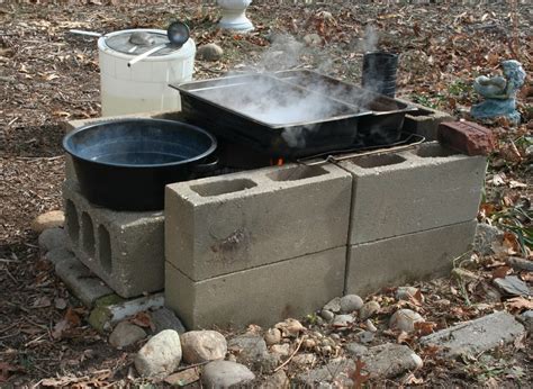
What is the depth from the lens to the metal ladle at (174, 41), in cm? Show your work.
Edges: (129, 67), (180, 21)
True size parallel to the image plane: about 42.6 cm
Apparent size = sqrt((180 - 129)^2 + (67 - 21)^2) = 69 px
Focal length: about 850 px
Depth = focal length * true size / apparent size = 850 * 42.6 / 69 = 524.8 cm
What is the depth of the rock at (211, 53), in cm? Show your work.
Edges: (196, 52), (223, 52)
True size parallel to the image plane: about 24.4 cm
Apparent size = 223 - 196 = 27 px
Depth = focal length * true size / apparent size = 850 * 24.4 / 27 = 768.1 cm
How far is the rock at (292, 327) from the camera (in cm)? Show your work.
Edges: (274, 327), (305, 327)
True size parallel to the image plane: about 14.1 cm
Apparent size = 305 - 274 = 31 px
Depth = focal length * true size / apparent size = 850 * 14.1 / 31 = 386.6 cm
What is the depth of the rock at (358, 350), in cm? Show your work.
Edges: (345, 346), (366, 353)
True size parallel to the image plane: about 9.6 cm
Apparent size = sqrt((366 - 345)^2 + (353 - 346)^2) = 22 px
Depth = focal length * true size / apparent size = 850 * 9.6 / 22 = 370.9 cm
